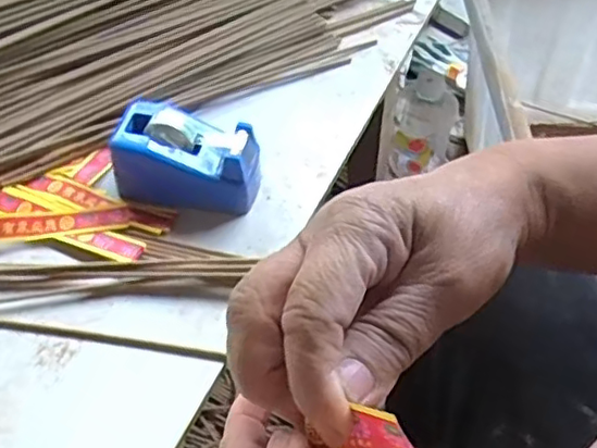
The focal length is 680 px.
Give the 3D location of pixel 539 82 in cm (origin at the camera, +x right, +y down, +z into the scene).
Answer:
(38.1, -22.4, 106.3)

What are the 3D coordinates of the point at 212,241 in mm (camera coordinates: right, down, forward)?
(-60, 13, 474)

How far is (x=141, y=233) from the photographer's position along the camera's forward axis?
47.2 cm

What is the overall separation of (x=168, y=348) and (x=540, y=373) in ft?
0.77

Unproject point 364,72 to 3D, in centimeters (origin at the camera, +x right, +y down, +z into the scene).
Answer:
(5.8, -13.3, 59.4)

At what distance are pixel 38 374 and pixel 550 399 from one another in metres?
0.32

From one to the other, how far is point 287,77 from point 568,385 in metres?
0.33

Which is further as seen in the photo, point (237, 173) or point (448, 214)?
point (237, 173)

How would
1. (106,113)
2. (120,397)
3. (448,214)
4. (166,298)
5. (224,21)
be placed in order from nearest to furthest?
(448,214), (120,397), (166,298), (106,113), (224,21)

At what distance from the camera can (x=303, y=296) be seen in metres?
0.20

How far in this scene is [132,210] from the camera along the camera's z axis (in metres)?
0.48

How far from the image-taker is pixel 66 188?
0.50m

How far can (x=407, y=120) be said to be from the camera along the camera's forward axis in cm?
114.2

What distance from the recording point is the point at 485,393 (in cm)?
43.8

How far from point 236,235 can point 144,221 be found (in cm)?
6.6

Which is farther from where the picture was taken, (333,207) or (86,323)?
(86,323)

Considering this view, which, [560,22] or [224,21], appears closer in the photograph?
[224,21]

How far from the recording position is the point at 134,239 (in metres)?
0.47

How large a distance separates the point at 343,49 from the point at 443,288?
43.3cm

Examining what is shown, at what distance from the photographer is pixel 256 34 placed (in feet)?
1.97

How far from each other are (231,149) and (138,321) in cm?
13.2

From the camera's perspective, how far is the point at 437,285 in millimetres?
215

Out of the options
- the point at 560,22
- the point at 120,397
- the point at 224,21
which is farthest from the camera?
the point at 560,22
